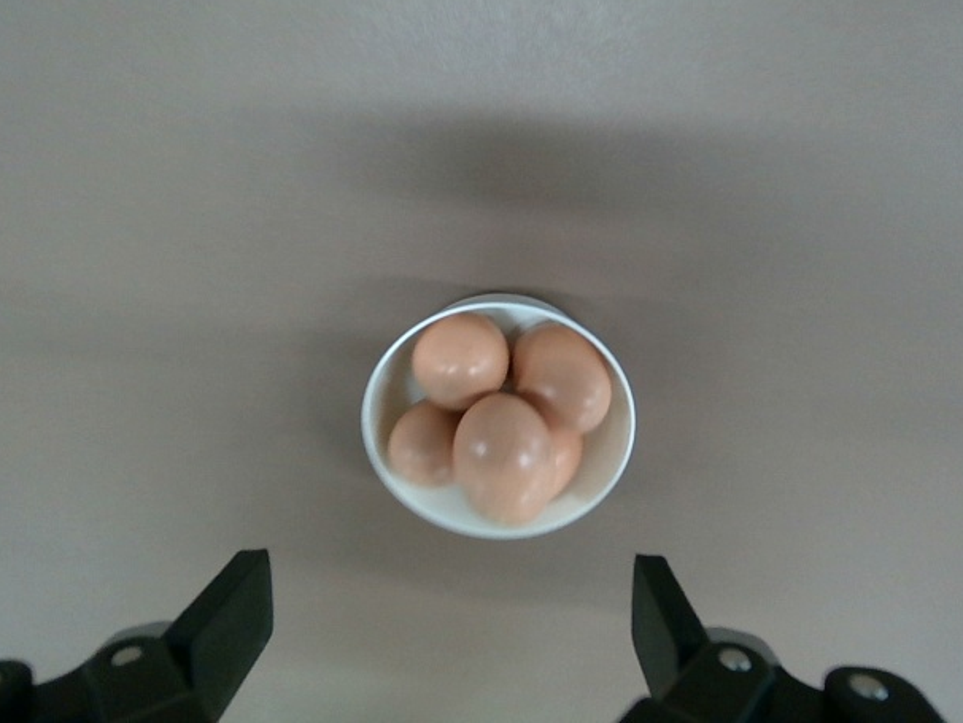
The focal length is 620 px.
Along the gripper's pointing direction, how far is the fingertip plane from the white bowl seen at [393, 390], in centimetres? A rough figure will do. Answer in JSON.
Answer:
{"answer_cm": 12}
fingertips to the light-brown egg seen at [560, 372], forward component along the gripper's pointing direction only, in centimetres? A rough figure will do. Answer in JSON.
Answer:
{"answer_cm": 10}
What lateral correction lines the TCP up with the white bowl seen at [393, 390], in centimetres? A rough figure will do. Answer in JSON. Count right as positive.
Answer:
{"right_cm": -4}
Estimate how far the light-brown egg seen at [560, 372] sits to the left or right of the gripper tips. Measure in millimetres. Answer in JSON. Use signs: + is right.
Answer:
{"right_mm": 38}
